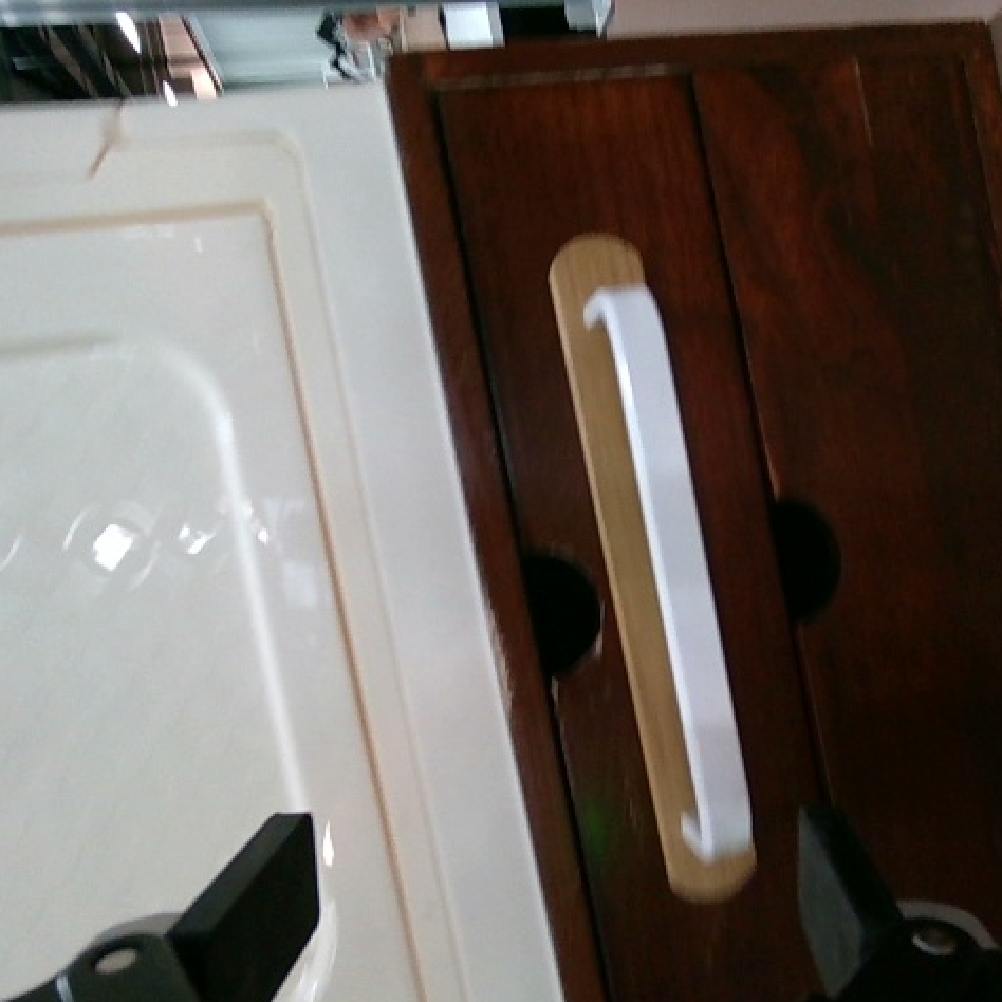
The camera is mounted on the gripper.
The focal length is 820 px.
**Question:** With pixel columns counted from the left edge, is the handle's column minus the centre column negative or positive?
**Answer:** positive

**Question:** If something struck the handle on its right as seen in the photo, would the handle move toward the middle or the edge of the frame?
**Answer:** the middle

